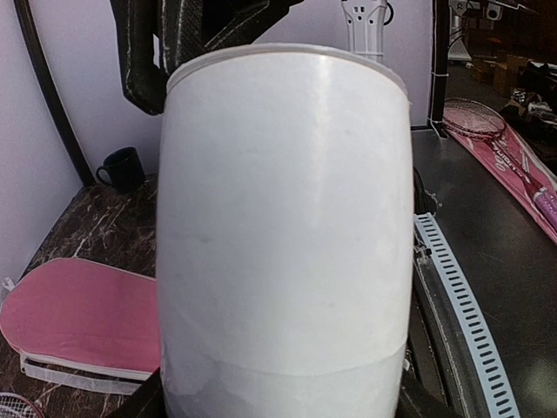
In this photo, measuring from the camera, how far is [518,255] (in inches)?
13.96

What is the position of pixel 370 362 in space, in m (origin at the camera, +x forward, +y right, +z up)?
(0.048, 0.018, -0.028)

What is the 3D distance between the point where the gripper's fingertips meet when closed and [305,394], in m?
0.054

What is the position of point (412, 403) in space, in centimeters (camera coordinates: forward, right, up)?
(6.6, 4.0, -5.5)

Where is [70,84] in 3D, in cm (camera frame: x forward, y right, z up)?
(64.9, -55.5, 35.0)

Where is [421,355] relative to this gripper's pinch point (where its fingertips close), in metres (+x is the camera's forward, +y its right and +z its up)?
(0.192, 0.170, -0.112)

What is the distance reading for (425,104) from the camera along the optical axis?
0.682 meters

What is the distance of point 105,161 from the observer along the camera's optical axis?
0.661 metres

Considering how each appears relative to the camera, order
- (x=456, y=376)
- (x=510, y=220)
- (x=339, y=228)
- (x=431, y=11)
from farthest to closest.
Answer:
(x=431, y=11), (x=510, y=220), (x=456, y=376), (x=339, y=228)

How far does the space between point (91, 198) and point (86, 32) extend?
43.6 cm

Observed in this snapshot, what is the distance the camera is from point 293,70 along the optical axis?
4.6cm

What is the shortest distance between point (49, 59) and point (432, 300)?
101.5cm

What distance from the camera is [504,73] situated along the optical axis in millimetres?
2284

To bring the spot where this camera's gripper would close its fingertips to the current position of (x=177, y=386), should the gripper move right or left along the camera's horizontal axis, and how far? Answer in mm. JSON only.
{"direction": "left", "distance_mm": 22}

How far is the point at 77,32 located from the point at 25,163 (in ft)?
1.174

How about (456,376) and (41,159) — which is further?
(41,159)

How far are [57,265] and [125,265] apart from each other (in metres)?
0.173

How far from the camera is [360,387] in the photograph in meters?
0.047

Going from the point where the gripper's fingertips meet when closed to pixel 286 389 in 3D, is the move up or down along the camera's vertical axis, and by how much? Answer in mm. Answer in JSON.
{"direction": "up", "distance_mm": 24}

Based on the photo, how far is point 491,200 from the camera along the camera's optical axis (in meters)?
0.459

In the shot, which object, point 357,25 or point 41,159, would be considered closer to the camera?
point 357,25

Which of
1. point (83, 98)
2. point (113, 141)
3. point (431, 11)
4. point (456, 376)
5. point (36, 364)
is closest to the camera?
point (456, 376)

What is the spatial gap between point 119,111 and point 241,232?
0.825 m

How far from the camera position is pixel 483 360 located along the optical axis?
0.257 metres

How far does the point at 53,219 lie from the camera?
649 millimetres

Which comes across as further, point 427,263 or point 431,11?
point 431,11

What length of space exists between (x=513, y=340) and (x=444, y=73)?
62.7 centimetres
